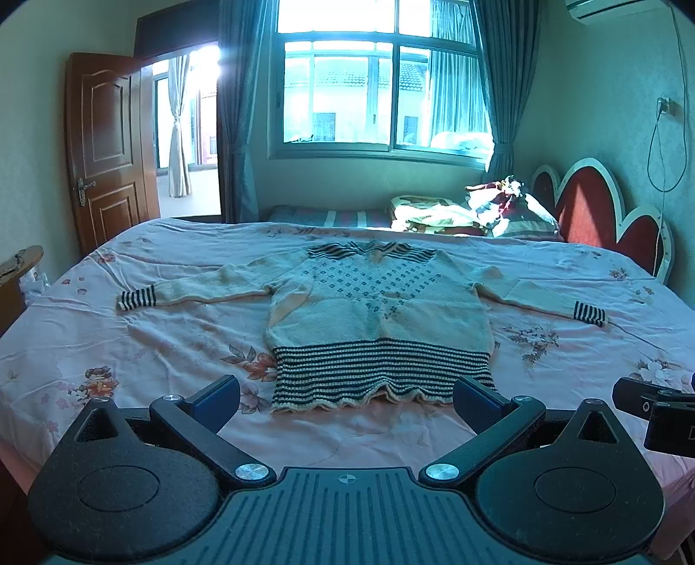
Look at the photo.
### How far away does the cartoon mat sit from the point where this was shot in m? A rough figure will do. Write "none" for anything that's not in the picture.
none

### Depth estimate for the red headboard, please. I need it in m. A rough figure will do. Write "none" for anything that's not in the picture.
1.4

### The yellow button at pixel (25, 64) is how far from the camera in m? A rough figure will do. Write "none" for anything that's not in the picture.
none

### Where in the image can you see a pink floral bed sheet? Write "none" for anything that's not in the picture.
(130, 347)

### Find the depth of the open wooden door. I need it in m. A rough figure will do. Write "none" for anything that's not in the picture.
1.7

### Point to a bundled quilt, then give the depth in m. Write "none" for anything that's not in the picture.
(478, 213), 1.9 m

